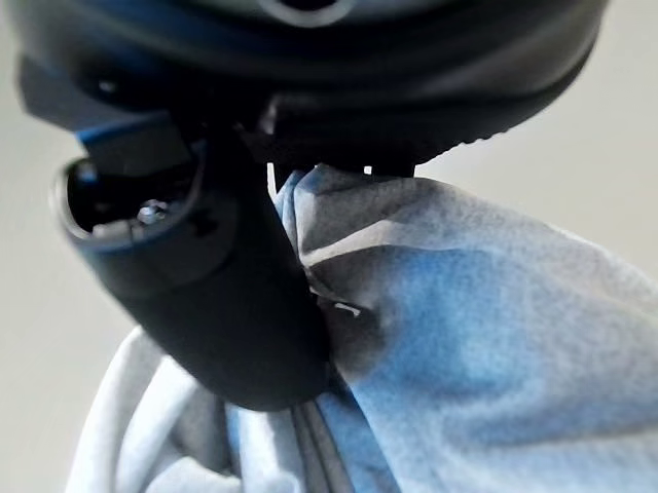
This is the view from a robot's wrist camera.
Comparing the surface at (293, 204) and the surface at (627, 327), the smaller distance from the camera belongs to the surface at (627, 327).
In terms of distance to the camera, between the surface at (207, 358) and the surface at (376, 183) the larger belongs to the surface at (376, 183).
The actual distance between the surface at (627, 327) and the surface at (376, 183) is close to 6.8 centimeters.
